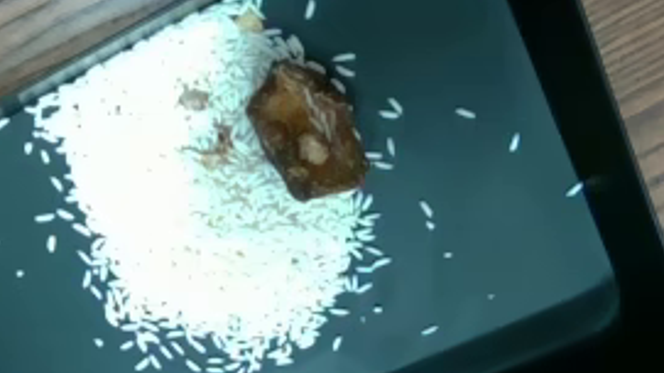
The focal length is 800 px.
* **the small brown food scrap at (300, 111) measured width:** 0.029 m
